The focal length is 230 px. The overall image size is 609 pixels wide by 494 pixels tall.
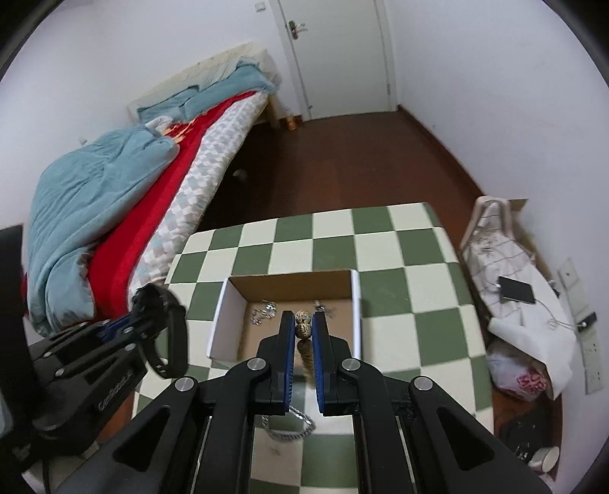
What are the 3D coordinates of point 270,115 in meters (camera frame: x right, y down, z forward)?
(-0.300, -1.320, 1.862)

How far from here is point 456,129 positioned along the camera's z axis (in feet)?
3.137

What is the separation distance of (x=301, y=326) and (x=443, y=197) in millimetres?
1199

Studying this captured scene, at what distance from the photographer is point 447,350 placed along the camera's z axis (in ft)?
0.828

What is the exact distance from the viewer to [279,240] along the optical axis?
1.439ft

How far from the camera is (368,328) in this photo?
0.301 meters

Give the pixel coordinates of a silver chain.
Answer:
(289,427)

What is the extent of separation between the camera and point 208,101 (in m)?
1.382

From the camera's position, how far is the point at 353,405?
63 mm

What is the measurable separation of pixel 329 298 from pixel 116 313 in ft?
1.579

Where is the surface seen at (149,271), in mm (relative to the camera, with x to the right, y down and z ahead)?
(-356, 30, 462)

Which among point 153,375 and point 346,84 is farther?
point 346,84

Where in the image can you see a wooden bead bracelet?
[303, 330]

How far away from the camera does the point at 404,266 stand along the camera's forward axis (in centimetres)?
34.7

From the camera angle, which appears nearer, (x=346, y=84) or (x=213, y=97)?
(x=213, y=97)

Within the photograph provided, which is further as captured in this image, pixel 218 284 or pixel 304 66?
pixel 304 66

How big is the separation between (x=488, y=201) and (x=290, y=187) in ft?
3.317

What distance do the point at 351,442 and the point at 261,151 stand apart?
1.890m

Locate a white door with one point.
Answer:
(338, 57)

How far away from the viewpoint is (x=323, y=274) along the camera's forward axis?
295mm
